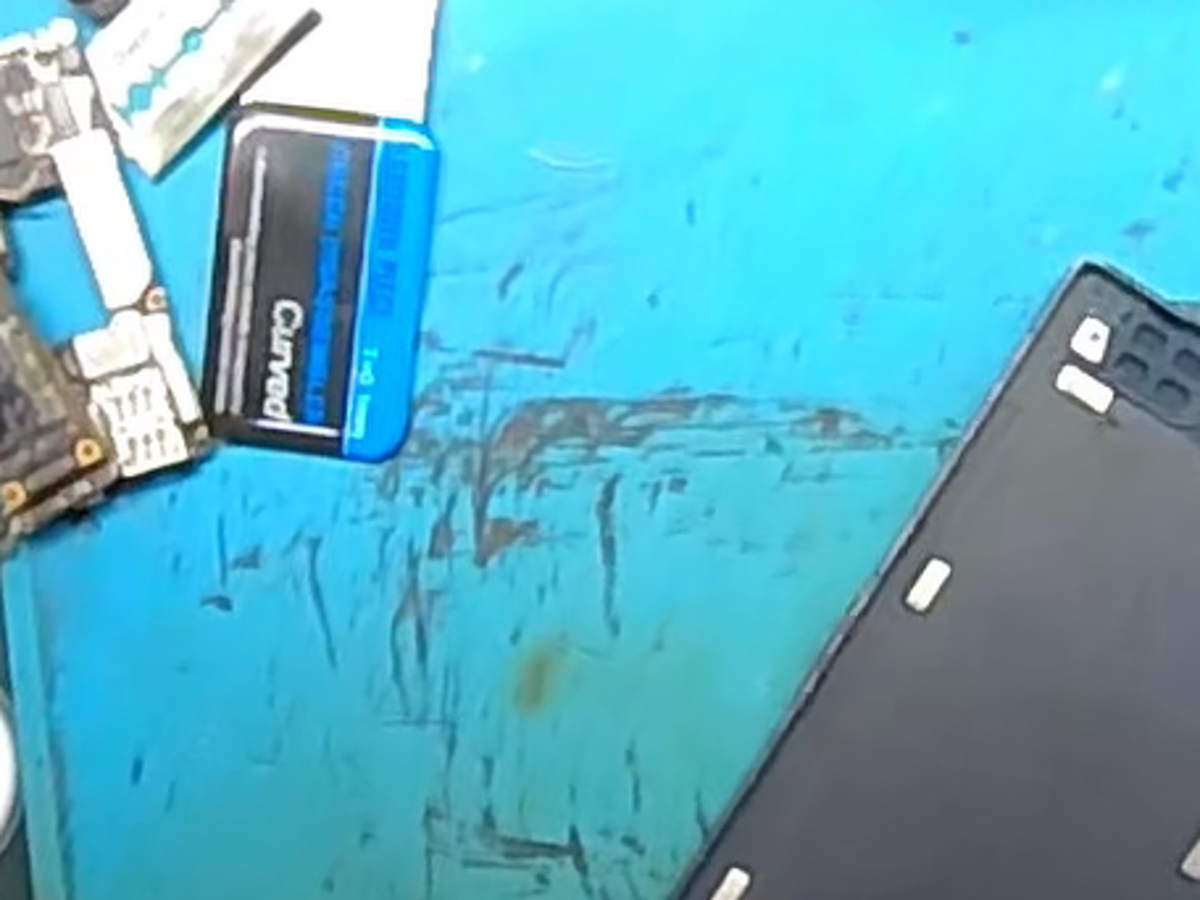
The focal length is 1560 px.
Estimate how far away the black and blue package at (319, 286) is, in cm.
25.8
